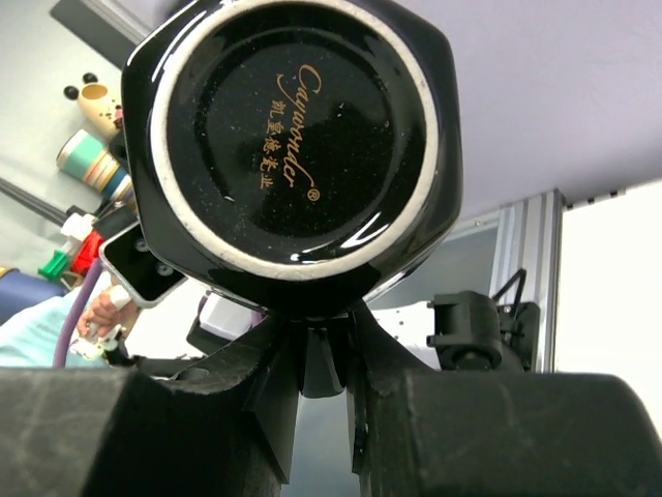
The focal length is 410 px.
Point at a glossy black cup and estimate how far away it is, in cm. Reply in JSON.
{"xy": [293, 124], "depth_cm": 7.3}
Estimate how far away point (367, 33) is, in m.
0.067
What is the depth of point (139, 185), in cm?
7.1
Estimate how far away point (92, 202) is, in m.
2.041
